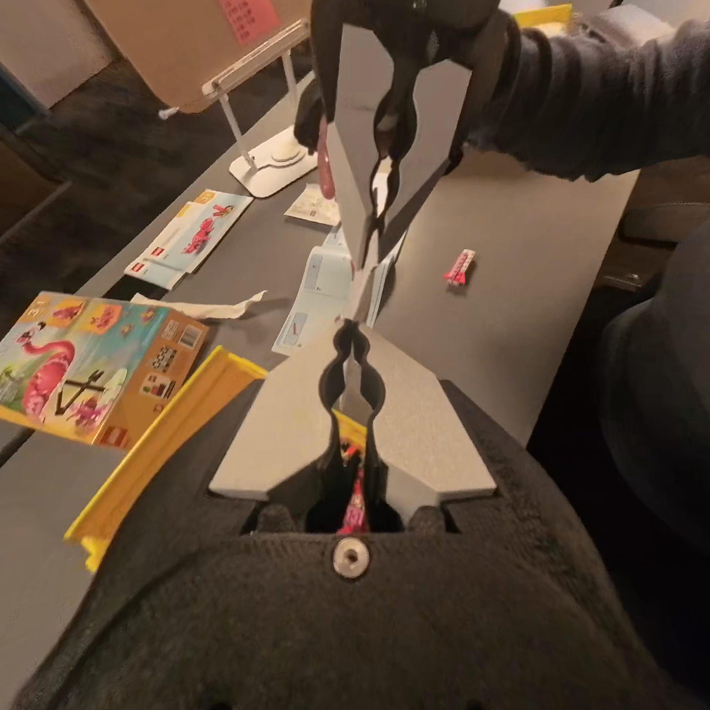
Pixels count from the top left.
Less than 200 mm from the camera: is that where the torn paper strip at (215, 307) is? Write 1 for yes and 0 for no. 0
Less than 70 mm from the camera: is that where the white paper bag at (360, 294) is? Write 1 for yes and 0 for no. 0
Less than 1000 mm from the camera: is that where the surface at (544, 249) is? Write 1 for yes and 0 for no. 1
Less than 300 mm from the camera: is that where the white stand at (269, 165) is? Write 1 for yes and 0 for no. 0
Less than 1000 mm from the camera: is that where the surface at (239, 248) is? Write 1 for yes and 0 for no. 1
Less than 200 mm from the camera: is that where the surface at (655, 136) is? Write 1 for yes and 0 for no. 0
